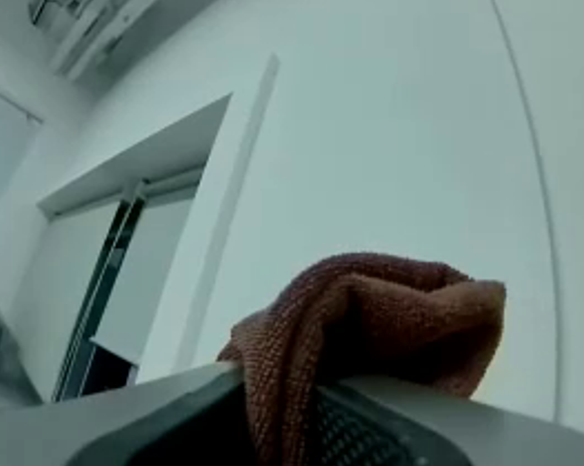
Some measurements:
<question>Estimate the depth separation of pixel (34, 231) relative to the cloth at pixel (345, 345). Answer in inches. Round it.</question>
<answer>It's 77 in deeper.</answer>
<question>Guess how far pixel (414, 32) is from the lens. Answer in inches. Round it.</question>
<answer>It's roughly 19 in from the lens.</answer>
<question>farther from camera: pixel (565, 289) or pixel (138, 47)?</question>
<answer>pixel (138, 47)</answer>
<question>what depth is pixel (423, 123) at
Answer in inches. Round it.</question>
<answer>About 16 in.</answer>
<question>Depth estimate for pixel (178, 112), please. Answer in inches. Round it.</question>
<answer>36 in.</answer>
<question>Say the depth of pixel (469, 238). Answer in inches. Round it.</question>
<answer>Around 13 in.</answer>
